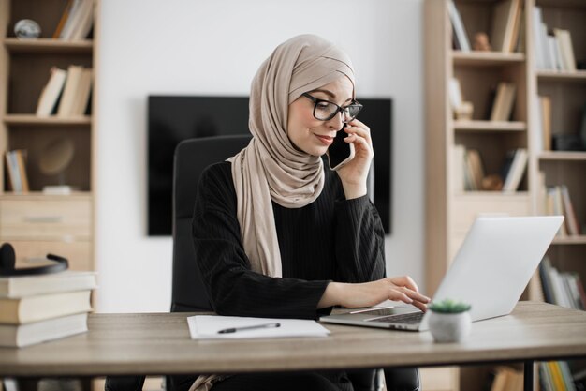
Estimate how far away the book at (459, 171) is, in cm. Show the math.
Edges: (459, 144), (459, 193)
Actual span ≈ 27.1 cm
Apparent span = 193 - 144 = 49 px
Focal length ≈ 610 px
Distance = focal length · actual span / apparent span = 610 · 27.1 / 49 = 337.4 cm
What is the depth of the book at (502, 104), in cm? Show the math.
Edges: (508, 82), (499, 121)
Actual span ≈ 22.9 cm
Apparent span = √((508 - 499)² + (121 - 82)²) = 40 px
Distance = focal length · actual span / apparent span = 610 · 22.9 / 40 = 349.2 cm
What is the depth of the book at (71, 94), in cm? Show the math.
Edges: (76, 65), (63, 117)
Actual span ≈ 28.6 cm
Apparent span = √((76 - 63)² + (117 - 65)²) = 54 px
Distance = focal length · actual span / apparent span = 610 · 28.6 / 54 = 323.1 cm
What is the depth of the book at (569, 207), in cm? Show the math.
Edges: (564, 184), (574, 235)
Actual span ≈ 29.6 cm
Apparent span = √((574 - 564)² + (235 - 184)²) = 52 px
Distance = focal length · actual span / apparent span = 610 · 29.6 / 52 = 347.2 cm
